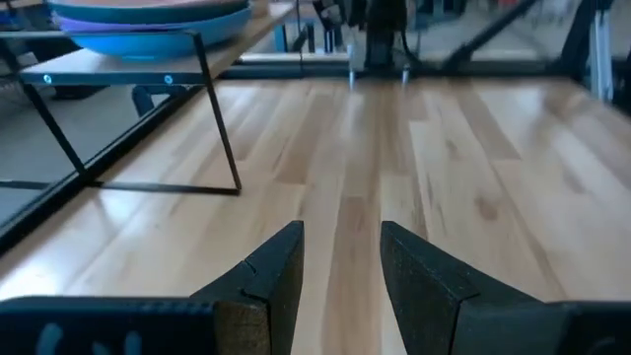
> In the gripper's own coordinates, how far up or down is the blue plate at pixel (152, 47) from its approach axis? Report lengths in m. Digits only. Use signs: + is up.
+0.070
> Please say whether the blue plate at pixel (152, 47) lies to the right of the robot's hand.
nope
